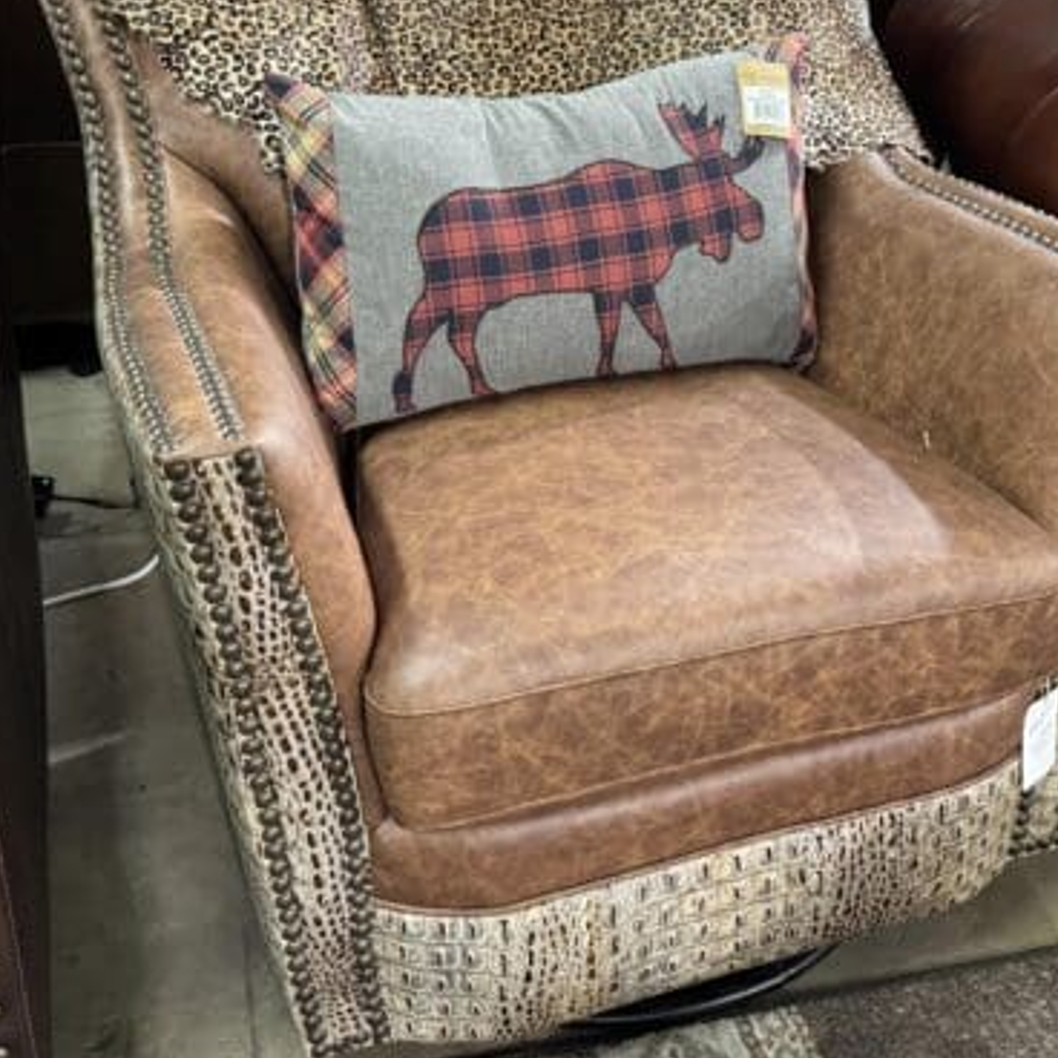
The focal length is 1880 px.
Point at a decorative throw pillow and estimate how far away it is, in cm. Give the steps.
Pixel: (550, 231)
Edge pixels: (297, 265), (803, 196)
Span in pixels = sqrt((803 - 297)^2 + (265 - 196)^2) = 511 px
Actual span: about 44.5 cm
Distance from the camera = focal length * actual span / span in pixels = 1880 * 44.5 / 511 = 163.7 cm
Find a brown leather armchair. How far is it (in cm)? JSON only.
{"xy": [616, 539], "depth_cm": 143.9}
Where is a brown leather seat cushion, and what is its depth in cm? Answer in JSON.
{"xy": [674, 585], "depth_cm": 139.8}
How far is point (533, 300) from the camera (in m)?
1.625
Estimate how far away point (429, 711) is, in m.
1.339
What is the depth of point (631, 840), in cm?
144.0
